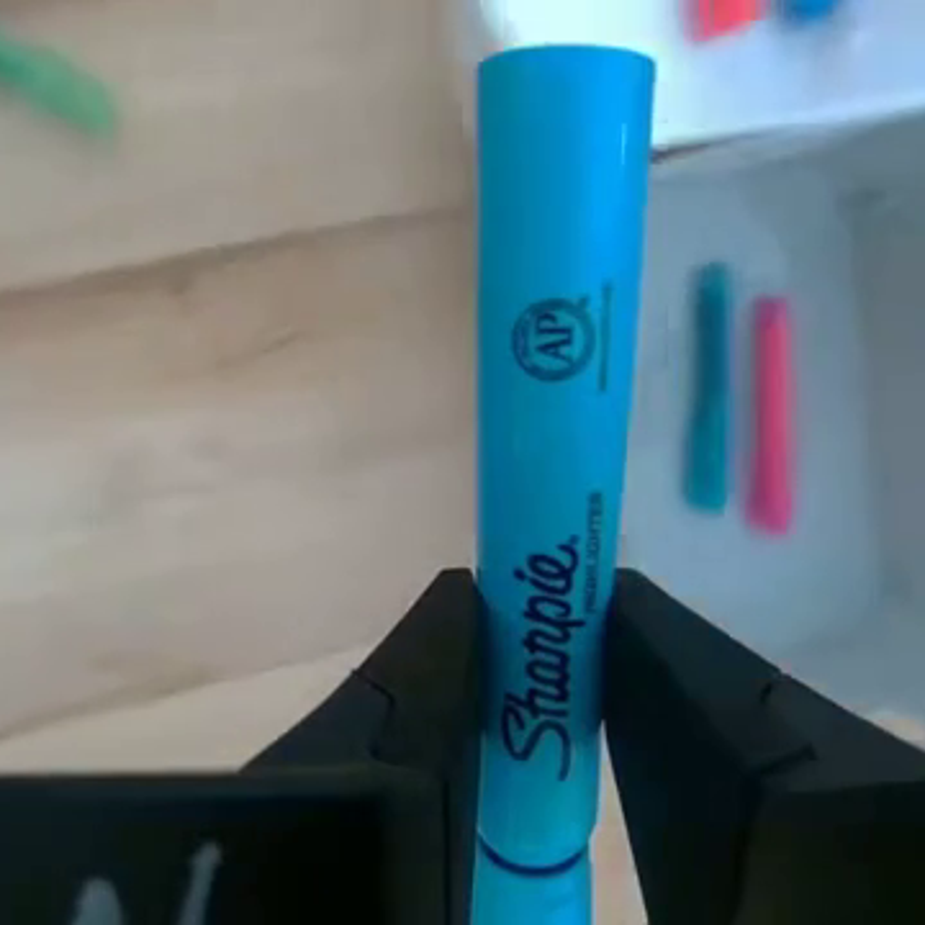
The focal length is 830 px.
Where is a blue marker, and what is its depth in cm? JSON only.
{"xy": [556, 386], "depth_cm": 7.9}
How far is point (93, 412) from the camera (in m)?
0.251
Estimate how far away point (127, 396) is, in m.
0.253
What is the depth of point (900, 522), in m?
0.310
